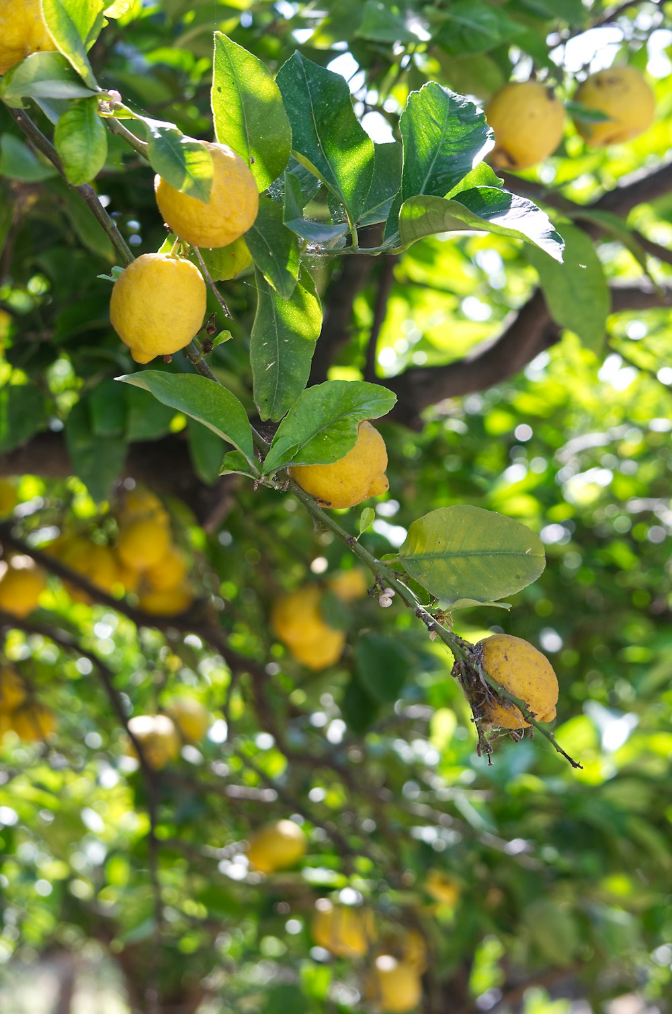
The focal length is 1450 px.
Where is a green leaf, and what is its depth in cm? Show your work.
Position in the image: (326, 130)
Edges: (294, 55), (363, 209)
Size in the image = √((363 − 294)² + (209 − 55)²) = 169 px
Actual size ≈ 11.9 cm
Distance = focal length × actual size ÷ size in the image = 1450 × 11.9 ÷ 169 = 102.1 cm
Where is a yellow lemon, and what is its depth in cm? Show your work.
Position in the image: (157, 305)
Edges: (136, 361), (175, 258)
Size in the image = √((175 − 136)² + (361 − 258)²) = 110 px
Actual size ≈ 7.3 cm
Distance = focal length × actual size ÷ size in the image = 1450 × 7.3 ÷ 110 = 96.2 cm
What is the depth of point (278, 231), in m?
0.990
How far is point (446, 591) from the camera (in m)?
0.977
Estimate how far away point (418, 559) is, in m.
0.993
